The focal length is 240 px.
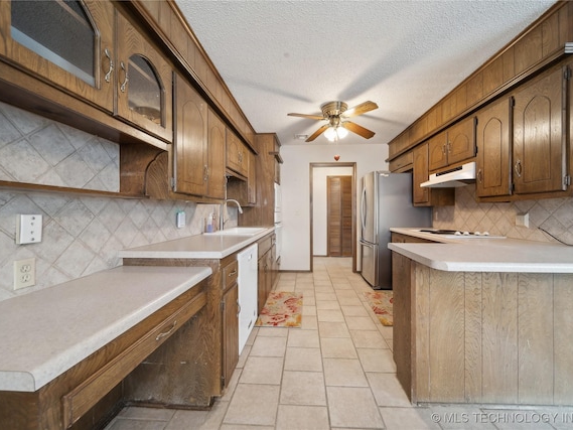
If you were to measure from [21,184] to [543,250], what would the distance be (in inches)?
102

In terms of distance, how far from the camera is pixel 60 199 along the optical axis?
3.67ft

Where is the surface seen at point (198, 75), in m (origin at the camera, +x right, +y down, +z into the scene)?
(-0.63, -1.01, 1.75)

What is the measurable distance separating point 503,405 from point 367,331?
40.4 inches

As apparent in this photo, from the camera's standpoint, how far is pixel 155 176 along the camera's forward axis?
144cm

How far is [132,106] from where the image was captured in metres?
1.17

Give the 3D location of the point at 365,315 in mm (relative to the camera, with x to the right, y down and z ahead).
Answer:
(866, 1100, 2613)

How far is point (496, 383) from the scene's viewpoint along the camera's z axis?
137 centimetres

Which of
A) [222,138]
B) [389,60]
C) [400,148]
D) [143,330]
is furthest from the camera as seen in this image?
[400,148]

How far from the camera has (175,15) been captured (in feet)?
4.80

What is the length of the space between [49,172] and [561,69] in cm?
281

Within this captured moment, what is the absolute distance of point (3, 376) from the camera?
0.51 meters

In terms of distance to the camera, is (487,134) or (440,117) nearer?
(487,134)

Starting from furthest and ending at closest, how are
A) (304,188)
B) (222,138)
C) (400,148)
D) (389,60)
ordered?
1. (304,188)
2. (400,148)
3. (222,138)
4. (389,60)

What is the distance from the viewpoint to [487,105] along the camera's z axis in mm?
1985

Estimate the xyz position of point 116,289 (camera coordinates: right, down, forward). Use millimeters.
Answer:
(-689, 302, 1000)

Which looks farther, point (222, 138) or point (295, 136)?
point (295, 136)

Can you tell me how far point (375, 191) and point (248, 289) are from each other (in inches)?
94.6

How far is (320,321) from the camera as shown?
2.50 m

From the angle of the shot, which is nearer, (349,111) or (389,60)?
(389,60)

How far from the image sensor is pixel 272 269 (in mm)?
3289

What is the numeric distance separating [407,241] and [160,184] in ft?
8.82

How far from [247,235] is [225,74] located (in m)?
1.45
